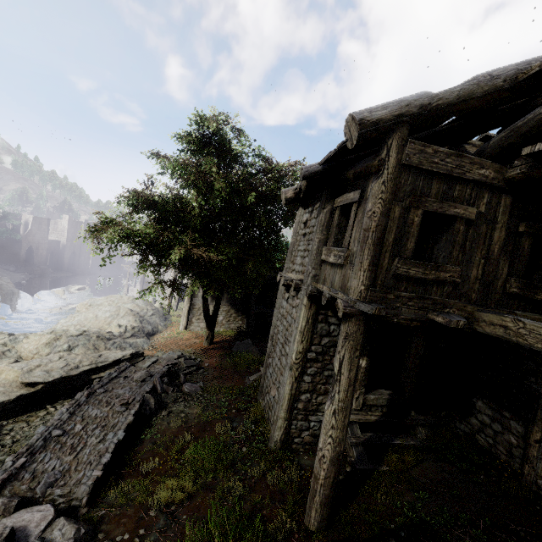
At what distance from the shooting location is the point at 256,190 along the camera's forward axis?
1302 cm

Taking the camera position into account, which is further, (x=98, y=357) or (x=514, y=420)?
(x=98, y=357)

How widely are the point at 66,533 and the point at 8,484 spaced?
1.89 meters

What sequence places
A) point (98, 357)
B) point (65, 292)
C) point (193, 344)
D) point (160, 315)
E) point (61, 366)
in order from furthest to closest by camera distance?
point (65, 292), point (160, 315), point (193, 344), point (98, 357), point (61, 366)

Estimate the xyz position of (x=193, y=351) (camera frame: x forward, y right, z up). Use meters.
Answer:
(16.72, -4.78, -4.94)

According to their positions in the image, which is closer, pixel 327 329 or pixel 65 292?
pixel 327 329

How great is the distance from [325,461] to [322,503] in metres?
0.72

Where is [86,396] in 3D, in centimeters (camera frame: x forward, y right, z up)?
(864, -587, -401)

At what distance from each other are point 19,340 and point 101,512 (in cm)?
1130

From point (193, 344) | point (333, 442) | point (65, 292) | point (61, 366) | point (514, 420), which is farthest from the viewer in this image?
point (65, 292)

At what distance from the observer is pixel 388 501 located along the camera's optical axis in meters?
5.39

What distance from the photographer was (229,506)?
5.42 metres

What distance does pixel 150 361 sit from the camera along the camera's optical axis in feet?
43.7

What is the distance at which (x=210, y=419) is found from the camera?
865cm

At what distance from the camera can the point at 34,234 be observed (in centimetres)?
5319

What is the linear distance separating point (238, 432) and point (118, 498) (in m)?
3.20

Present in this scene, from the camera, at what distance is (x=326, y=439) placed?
4.82 meters

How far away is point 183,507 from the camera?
546cm

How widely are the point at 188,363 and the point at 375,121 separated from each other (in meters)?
12.8

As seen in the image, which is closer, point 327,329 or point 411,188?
point 411,188

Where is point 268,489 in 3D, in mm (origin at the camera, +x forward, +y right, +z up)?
(5836, -46, -4696)

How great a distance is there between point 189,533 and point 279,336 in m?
5.17

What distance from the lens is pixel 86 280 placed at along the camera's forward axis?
61000 millimetres
